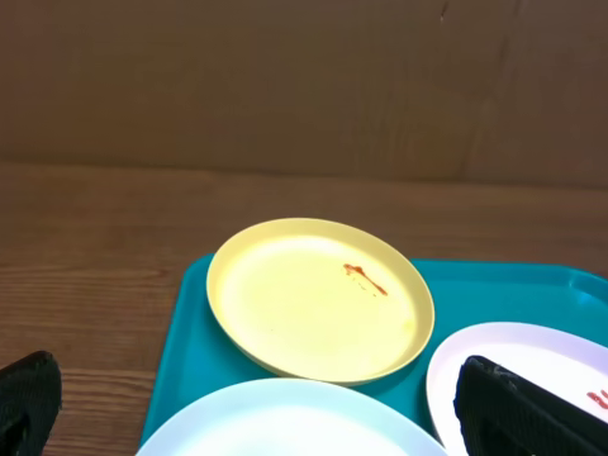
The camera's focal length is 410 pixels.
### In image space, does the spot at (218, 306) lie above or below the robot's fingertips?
Above.

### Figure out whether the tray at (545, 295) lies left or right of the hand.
Right.

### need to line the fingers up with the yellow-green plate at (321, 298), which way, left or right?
Right.

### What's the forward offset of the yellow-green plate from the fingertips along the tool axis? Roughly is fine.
About 23 cm.

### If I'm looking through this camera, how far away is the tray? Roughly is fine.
About 39 cm.

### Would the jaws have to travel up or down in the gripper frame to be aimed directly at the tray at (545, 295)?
Down.

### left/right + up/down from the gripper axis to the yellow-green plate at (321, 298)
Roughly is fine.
Right by 5 cm, down by 14 cm.

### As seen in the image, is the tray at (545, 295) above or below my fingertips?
Above.

